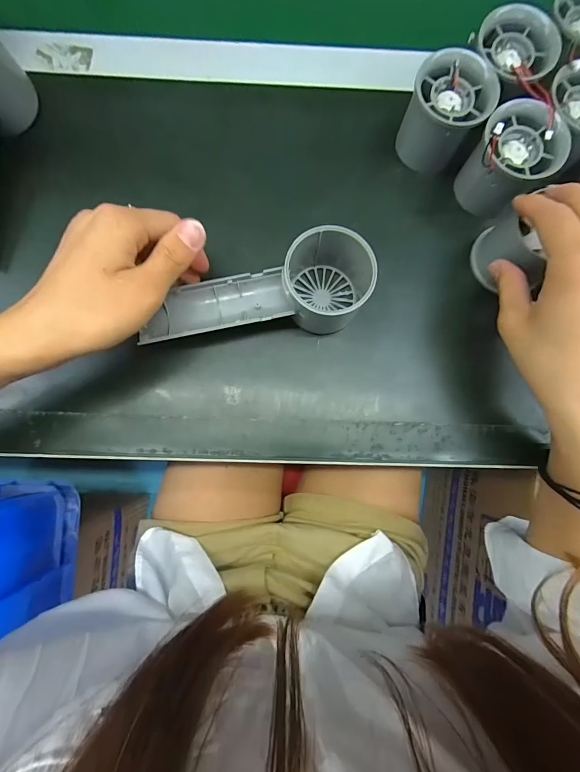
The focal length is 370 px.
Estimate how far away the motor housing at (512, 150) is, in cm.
26.2
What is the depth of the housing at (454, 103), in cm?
26.6
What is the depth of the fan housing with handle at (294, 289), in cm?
24.9
